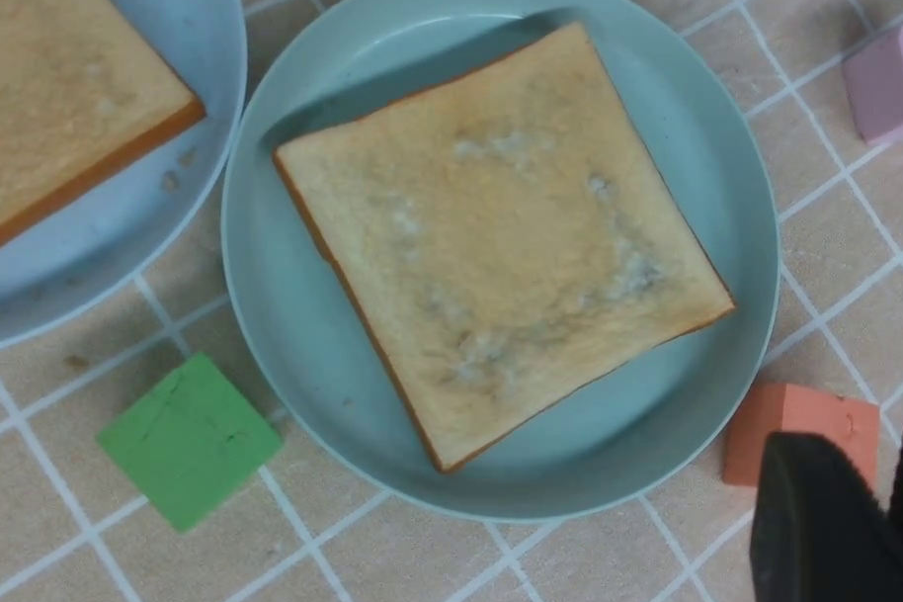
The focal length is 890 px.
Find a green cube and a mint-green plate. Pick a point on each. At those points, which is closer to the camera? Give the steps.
Green cube: at (191, 441), depth ≈ 23.9 cm
Mint-green plate: at (446, 16), depth ≈ 31.3 cm
Compare the depths: 23.9 < 31.3
Answer: green cube
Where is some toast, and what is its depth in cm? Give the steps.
Pixel: (502, 233)
Opposite edges: (427, 90), (584, 383)
Apparent size = √((584 - 427)² + (383 - 90)²) = 332 px
Actual size ≈ 10.9 cm
Depth = focal length · actual size / apparent size = 890 · 10.9 / 332 = 29.2 cm
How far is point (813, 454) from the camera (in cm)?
10.7
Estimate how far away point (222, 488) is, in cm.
23.9
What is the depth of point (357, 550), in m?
0.277
